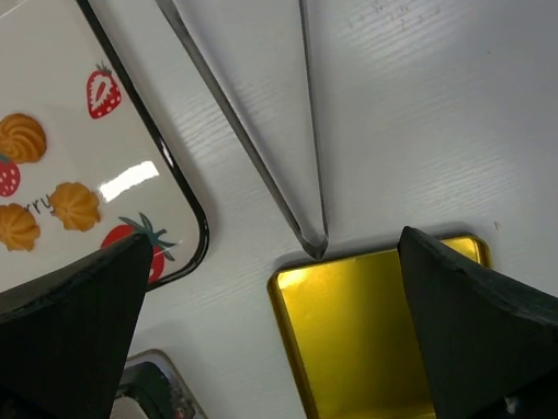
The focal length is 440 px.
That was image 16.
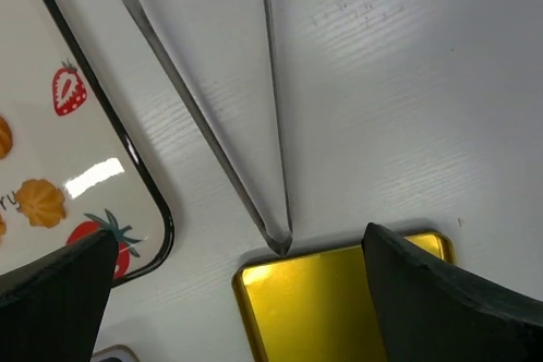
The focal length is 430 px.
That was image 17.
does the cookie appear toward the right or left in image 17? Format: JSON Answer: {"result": "left"}
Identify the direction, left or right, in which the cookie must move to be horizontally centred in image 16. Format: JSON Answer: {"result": "right"}
